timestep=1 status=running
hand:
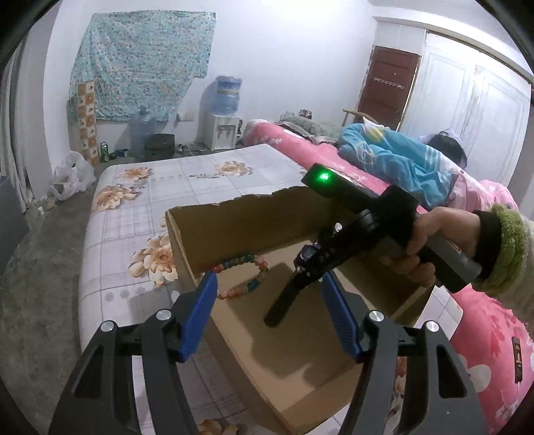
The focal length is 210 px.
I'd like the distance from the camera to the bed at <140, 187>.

It's about 405 millimetres away.

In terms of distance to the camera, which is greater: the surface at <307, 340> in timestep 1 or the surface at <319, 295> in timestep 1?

The surface at <319, 295> in timestep 1 is further away.

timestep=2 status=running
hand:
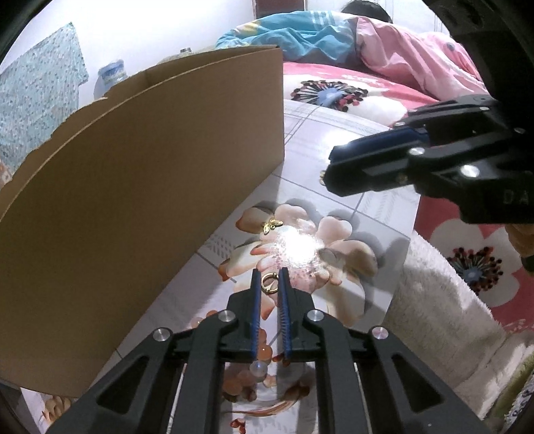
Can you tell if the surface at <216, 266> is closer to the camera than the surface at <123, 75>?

Yes

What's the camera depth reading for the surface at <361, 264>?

Close to 129 millimetres.

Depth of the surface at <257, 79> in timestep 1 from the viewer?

1750 millimetres.

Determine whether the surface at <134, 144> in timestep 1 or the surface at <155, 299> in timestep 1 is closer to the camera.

The nearer one is the surface at <155, 299> in timestep 1.

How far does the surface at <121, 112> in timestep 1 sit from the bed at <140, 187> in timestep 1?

It comes to 1657 millimetres.

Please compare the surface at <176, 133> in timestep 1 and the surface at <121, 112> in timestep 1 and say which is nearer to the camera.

The surface at <121, 112> in timestep 1.

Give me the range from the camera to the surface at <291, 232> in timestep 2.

It's 150 millimetres away.

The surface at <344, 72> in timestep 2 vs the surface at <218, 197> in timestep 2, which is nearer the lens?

The surface at <218, 197> in timestep 2 is nearer.

